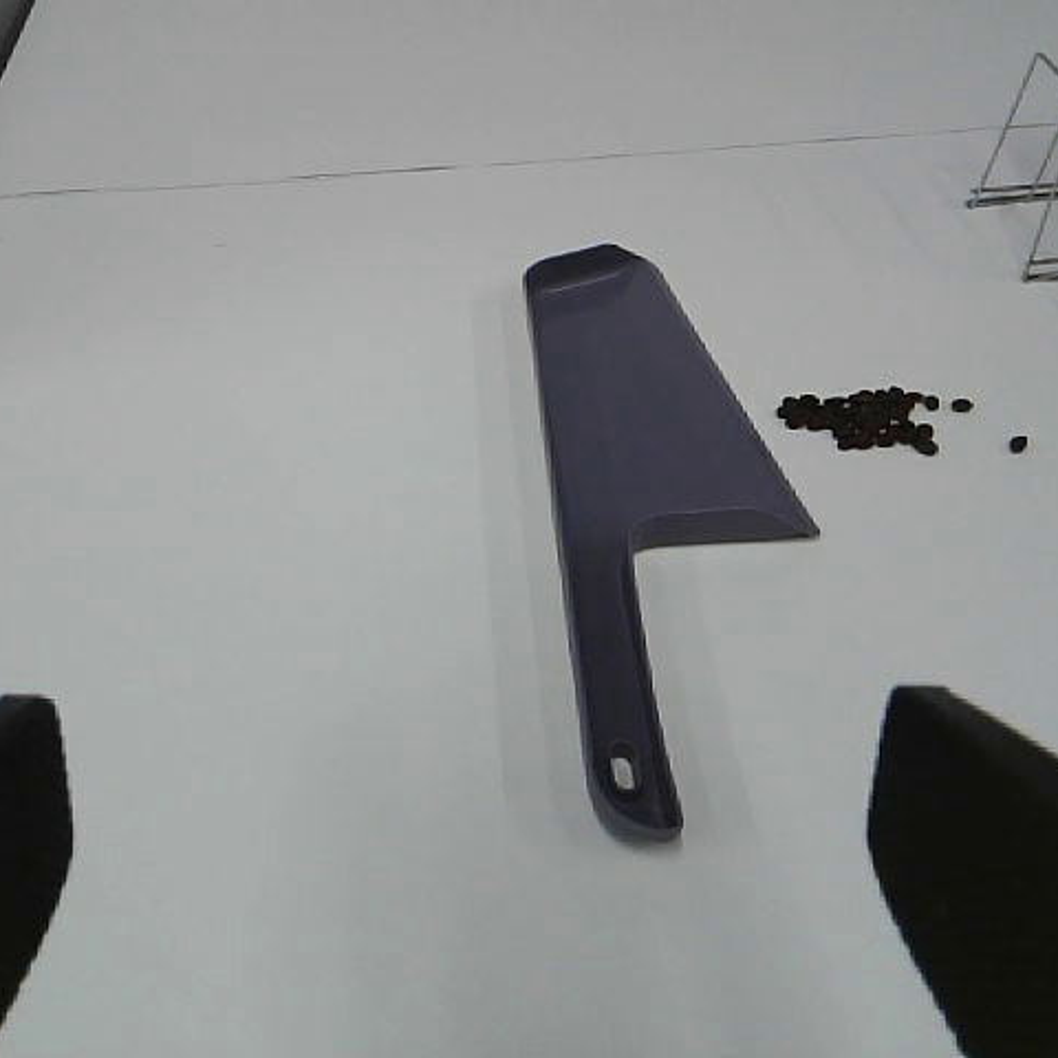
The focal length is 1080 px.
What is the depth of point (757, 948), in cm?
35.9
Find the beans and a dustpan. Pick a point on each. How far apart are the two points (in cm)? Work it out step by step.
Beans: pixel (865, 417), depth ≈ 53.8 cm
Dustpan: pixel (638, 417), depth ≈ 53.7 cm
Gap across the image ≈ 11.2 cm
Depth gap = 53.8 − 53.7 = 0.1 cm
Straight-line distance = √(gap across the image² + depth gap²) = √(11.2² + 0.1²) = 11.2 cm
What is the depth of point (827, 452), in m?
0.523
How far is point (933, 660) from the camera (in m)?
0.440
